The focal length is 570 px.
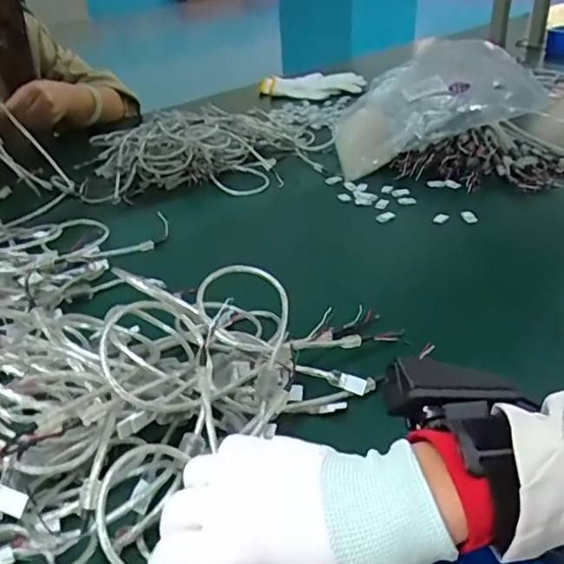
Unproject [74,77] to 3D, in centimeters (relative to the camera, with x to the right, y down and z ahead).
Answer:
(-41.2, -40.6, 112.5)

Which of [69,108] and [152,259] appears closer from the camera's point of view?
[152,259]

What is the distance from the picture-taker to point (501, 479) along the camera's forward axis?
0.840 feet

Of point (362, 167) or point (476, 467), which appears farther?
point (362, 167)

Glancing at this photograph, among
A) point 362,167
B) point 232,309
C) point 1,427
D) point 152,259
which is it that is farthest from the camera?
point 362,167

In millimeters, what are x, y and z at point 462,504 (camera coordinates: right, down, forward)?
(81, 99, 253)

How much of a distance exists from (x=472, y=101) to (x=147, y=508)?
26.81 inches

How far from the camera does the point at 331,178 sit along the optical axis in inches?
31.97

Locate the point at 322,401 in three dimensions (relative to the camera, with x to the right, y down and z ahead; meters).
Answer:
(0.030, 0.089, 0.424)

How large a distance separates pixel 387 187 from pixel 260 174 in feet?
0.612

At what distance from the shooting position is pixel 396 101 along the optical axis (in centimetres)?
86.7

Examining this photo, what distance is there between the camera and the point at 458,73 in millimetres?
853

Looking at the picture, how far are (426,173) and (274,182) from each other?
0.680 ft

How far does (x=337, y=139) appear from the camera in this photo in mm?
893

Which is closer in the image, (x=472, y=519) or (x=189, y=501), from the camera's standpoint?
(x=472, y=519)

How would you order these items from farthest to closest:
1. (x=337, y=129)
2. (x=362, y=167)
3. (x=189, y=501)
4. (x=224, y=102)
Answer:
(x=224, y=102)
(x=337, y=129)
(x=362, y=167)
(x=189, y=501)

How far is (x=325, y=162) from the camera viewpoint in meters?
0.859

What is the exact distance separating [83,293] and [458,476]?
17.04 inches

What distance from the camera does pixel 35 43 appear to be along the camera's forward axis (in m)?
1.082

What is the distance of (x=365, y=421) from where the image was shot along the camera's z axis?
0.420 meters

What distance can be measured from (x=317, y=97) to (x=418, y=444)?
39.66 inches

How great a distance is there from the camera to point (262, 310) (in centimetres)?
53.0

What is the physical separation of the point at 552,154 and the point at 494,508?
25.38 inches
